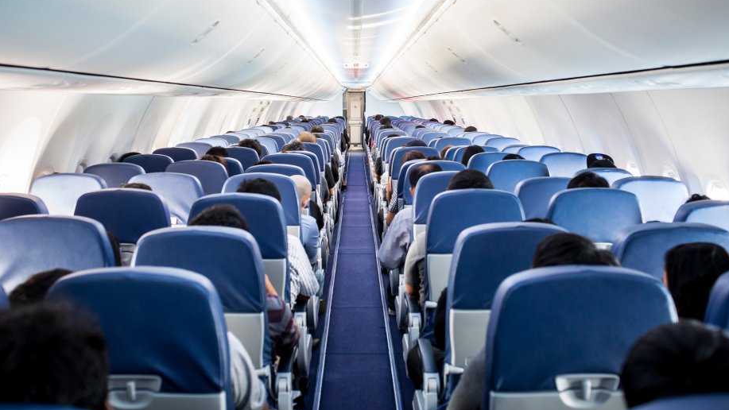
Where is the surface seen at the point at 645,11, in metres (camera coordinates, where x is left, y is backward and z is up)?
(-1.79, -4.01, 1.24)

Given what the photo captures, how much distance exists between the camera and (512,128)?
55.9 ft

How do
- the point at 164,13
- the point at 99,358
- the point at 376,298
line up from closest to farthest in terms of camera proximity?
1. the point at 99,358
2. the point at 164,13
3. the point at 376,298

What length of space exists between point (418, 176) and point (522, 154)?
339 cm

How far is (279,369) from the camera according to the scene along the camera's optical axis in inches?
140

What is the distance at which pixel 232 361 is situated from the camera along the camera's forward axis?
7.52ft

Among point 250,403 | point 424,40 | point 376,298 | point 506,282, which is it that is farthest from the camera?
point 424,40

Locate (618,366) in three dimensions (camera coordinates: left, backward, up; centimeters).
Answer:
(-82, -202, -52)

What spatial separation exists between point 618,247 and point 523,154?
5.88 meters

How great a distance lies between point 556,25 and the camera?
561cm

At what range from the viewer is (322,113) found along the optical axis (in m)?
45.3

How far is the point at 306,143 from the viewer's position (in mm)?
9937

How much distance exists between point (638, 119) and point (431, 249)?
19.0 ft

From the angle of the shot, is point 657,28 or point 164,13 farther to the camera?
point 164,13

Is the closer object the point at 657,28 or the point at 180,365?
the point at 180,365

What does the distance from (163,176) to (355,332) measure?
7.57 feet

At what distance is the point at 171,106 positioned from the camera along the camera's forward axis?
43.2 feet

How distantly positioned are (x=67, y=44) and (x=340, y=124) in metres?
20.9

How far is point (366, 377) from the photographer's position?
507 cm

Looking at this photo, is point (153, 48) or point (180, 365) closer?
point (180, 365)

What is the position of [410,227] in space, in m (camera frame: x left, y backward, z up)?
(-0.39, -5.23, -0.19)

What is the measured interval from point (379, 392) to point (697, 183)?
15.9 feet

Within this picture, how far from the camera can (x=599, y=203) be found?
13.5 feet
